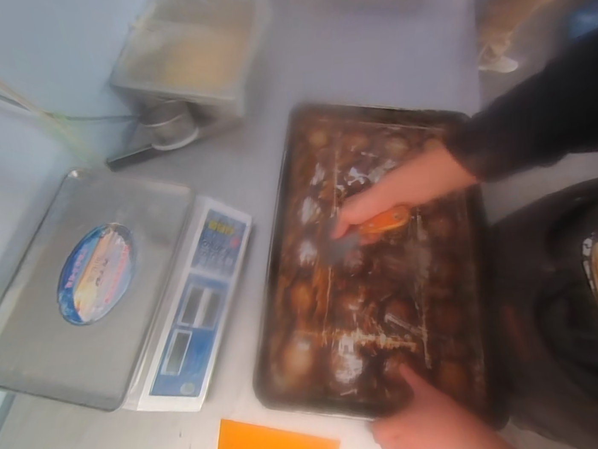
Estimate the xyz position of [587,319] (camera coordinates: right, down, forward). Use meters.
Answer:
(0.309, 0.101, 0.306)

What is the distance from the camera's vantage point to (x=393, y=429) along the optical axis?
42.6 cm

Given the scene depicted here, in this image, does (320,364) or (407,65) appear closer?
(320,364)

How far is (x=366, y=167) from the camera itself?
638 millimetres

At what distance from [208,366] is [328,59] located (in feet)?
4.22

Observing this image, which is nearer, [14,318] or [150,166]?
[14,318]

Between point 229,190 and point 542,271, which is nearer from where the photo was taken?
point 542,271

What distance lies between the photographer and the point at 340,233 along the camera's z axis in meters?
0.52

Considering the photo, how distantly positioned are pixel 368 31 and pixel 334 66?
7.58 inches

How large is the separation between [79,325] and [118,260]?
10.3 cm

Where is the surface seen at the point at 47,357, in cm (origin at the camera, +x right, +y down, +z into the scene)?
(-34.3, 18.1, 39.1)

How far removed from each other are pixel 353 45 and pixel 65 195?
1242 mm

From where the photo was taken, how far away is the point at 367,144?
26.02 inches

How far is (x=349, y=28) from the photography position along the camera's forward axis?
3.857 ft

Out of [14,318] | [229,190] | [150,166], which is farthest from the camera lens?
[229,190]

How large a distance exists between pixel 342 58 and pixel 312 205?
101.7 cm

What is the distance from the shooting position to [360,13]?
1.13 meters

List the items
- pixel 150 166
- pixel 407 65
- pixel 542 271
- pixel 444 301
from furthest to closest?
pixel 407 65
pixel 150 166
pixel 444 301
pixel 542 271

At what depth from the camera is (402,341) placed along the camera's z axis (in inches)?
20.21

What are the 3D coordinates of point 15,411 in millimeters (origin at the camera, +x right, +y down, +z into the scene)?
(-408, 269, 412)

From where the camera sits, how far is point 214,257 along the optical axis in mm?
492

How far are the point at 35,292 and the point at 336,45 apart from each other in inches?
51.23

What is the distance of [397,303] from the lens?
541 millimetres
